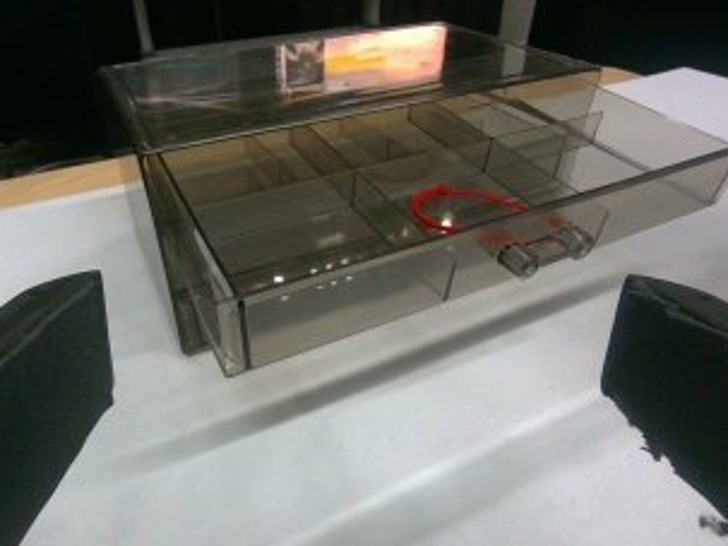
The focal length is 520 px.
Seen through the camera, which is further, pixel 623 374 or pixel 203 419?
pixel 203 419

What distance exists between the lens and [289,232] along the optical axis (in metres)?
0.231

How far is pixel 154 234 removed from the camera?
0.206 meters

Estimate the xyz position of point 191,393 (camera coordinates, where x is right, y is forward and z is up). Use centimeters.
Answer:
(-7.7, 22.5, -5.4)

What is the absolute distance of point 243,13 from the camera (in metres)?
1.847

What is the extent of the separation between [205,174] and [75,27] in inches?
58.74

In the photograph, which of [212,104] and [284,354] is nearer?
[284,354]

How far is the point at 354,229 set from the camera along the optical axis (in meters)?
0.236

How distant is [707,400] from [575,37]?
5.082 ft

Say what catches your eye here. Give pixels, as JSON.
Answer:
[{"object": "red rubber band", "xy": [460, 208]}, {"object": "small clear handle", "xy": [541, 246]}]

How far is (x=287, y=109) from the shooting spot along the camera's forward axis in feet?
0.763

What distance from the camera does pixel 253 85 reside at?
264 millimetres

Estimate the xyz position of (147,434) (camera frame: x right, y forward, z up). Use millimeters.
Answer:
(-89, 207, -67)

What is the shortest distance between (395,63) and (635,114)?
0.414ft

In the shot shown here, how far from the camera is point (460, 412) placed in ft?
0.745

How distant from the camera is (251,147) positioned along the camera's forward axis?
0.206 metres

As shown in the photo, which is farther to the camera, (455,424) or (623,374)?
(455,424)

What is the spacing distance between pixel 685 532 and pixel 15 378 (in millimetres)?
217
